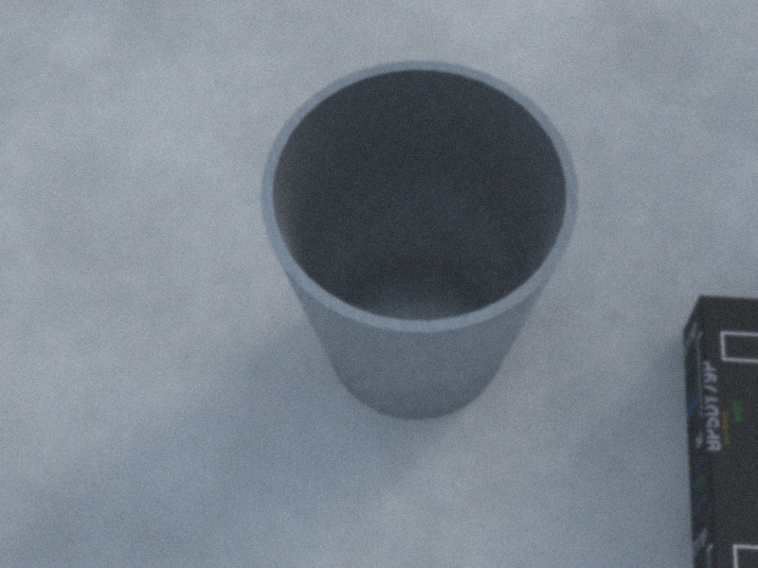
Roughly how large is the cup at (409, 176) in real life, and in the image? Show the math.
Physical span ≈ 9.1 cm
Edges: (356, 71), (502, 362)
Span in the image = sqrt((502 - 356)^2 + (362 - 71)^2) = 326 px
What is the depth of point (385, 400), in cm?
36.0
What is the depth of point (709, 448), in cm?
34.4
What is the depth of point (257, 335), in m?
0.391
